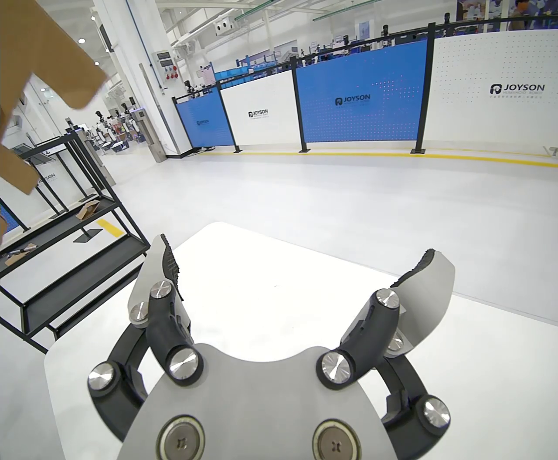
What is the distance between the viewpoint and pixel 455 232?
123.5cm

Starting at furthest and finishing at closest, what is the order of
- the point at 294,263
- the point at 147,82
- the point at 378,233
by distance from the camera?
the point at 147,82 > the point at 378,233 > the point at 294,263

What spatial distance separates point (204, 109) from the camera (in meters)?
3.54

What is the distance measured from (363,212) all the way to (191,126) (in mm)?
3657

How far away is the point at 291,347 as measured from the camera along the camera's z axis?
0.37 metres

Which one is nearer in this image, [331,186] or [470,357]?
[470,357]

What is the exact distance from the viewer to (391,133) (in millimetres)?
2224

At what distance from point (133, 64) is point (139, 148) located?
182.8cm

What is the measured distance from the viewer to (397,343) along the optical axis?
7.8 cm

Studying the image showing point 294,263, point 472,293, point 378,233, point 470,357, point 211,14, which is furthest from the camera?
point 211,14

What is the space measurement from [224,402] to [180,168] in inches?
161.67

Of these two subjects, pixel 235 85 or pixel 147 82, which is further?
pixel 147 82

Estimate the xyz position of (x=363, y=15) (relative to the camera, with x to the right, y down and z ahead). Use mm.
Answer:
(1519, -3276, 2833)

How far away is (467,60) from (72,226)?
3.09 metres

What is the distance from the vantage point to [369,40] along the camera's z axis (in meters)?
1.92

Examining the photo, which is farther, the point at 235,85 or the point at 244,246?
the point at 235,85

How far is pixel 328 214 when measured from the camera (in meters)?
1.69

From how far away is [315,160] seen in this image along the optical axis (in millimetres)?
2634

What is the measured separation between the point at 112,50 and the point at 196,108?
1576 millimetres

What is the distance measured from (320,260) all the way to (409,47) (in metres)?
2.48

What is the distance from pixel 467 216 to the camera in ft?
4.29

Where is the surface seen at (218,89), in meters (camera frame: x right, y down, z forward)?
(-0.715, -2.211, 3.188)

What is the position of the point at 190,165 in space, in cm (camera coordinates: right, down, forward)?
(-131.7, -115.4, 371.8)
